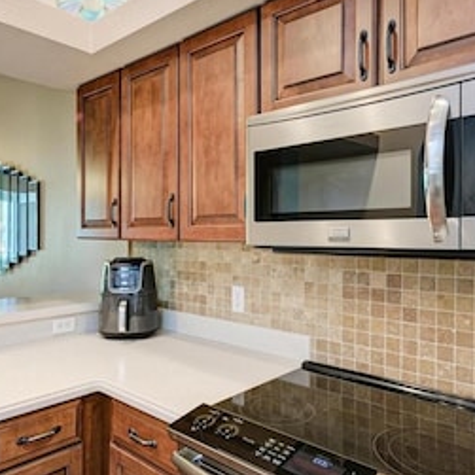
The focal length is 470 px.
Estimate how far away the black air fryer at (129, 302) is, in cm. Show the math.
Edge pixels: (129, 256), (129, 338)
True size ≈ 36.8 cm
Size in pixels = 338 - 256 = 82 px
Depth = focal length * true size / size in pixels = 470 * 36.8 / 82 = 210.9 cm
